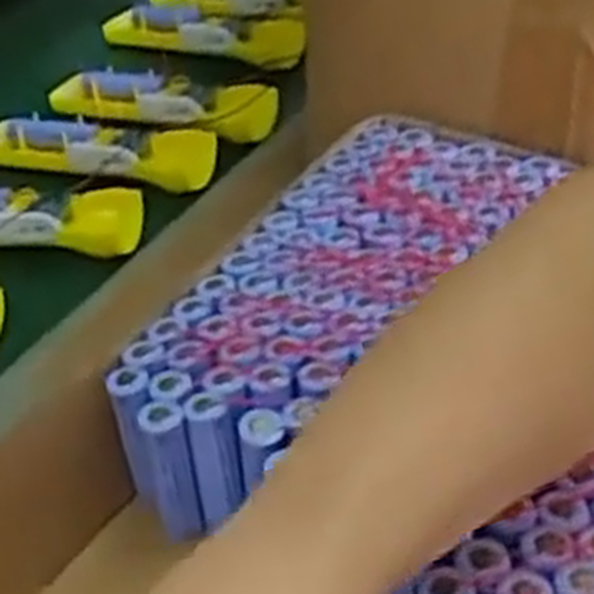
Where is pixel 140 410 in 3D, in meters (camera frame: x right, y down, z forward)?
(-0.062, 0.045, 0.476)

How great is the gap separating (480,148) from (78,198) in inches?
9.03

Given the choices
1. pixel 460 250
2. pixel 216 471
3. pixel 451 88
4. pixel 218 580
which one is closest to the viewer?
pixel 218 580

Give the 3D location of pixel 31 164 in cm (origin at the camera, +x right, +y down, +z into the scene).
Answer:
(-17.1, -8.6, 76.1)

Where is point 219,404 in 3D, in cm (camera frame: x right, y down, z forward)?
(-3.1, 4.3, 47.8)

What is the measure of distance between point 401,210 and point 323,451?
0.255 meters

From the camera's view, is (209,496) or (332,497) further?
(209,496)

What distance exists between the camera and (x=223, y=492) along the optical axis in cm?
49.9

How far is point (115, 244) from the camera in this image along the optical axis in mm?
673

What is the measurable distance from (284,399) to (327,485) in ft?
0.478

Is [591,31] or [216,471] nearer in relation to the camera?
[216,471]

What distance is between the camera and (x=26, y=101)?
102.6 centimetres

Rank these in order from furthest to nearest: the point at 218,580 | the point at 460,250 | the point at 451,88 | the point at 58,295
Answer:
the point at 451,88, the point at 58,295, the point at 460,250, the point at 218,580

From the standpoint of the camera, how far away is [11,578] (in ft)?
1.519

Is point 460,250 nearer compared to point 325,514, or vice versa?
point 325,514

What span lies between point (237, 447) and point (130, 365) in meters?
0.061

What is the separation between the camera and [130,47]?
906 mm

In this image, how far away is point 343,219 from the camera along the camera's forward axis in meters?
0.579

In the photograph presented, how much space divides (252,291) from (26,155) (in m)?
0.282

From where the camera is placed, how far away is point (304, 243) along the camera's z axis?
1.859ft

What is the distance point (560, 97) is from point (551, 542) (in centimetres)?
26.5

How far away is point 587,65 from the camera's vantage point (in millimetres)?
596

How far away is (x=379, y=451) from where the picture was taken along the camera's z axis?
0.342 m
